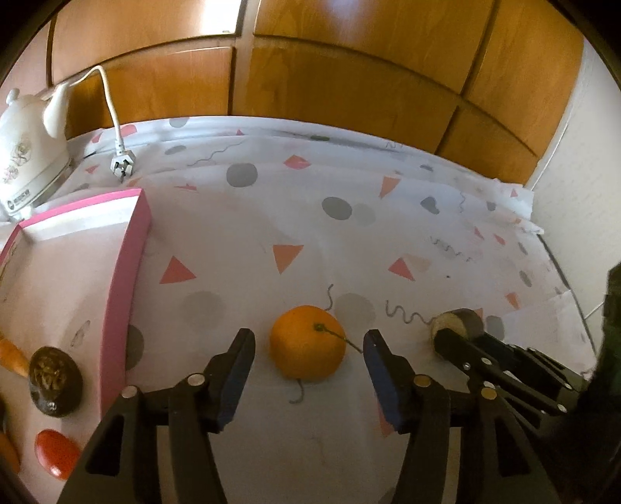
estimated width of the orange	0.04 metres
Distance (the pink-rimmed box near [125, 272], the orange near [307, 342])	0.12 metres
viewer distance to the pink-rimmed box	0.11 metres
